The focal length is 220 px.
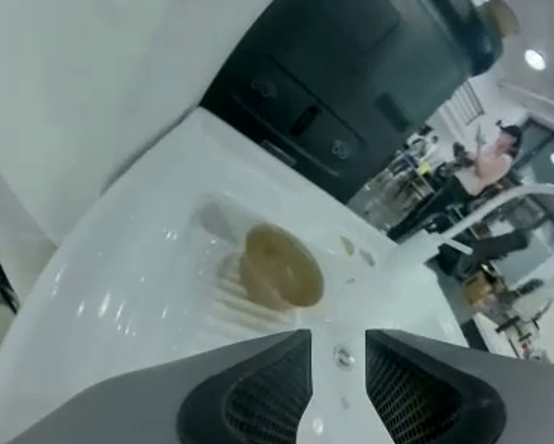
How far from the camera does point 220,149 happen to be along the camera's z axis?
0.312 metres

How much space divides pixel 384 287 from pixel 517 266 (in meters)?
4.407

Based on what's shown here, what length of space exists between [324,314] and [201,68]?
0.432 metres

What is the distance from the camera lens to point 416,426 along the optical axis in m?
0.055

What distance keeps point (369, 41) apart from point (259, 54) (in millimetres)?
221

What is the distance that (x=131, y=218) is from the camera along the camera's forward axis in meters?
0.186

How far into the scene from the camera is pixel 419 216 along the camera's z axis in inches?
56.77

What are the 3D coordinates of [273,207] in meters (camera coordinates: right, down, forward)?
(-0.006, -0.020, 0.328)

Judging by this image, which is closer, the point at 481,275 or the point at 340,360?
the point at 340,360

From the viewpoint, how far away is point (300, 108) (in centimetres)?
46.6

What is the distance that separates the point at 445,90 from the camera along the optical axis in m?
0.408

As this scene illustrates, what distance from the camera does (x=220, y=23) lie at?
7.11 inches

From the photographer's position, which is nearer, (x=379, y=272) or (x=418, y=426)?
(x=418, y=426)

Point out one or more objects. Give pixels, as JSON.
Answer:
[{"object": "bowl", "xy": [280, 267]}]

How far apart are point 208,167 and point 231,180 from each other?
1.33 inches

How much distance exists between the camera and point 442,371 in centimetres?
5.0

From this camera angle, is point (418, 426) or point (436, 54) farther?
point (436, 54)

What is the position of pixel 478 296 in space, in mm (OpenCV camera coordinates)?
(3070, 1217, 2569)
